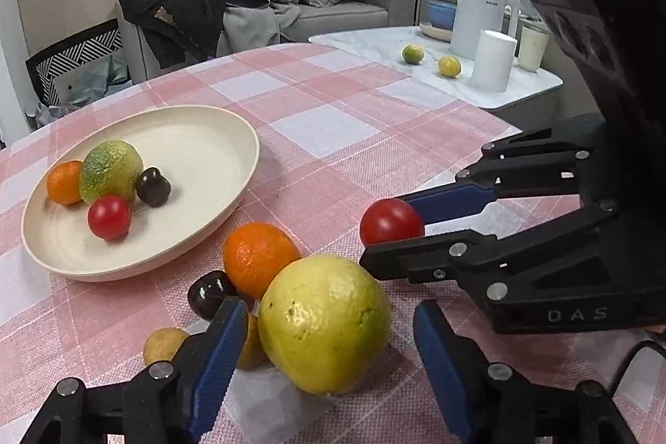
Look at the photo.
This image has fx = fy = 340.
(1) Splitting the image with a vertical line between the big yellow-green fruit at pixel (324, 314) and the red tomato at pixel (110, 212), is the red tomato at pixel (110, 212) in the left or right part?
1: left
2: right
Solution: 1
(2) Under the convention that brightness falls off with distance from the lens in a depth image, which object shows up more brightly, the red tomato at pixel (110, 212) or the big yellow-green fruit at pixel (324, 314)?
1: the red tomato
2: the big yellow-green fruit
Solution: 2
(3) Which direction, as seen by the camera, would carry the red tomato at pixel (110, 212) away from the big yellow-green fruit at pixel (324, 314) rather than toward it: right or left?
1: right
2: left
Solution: 2
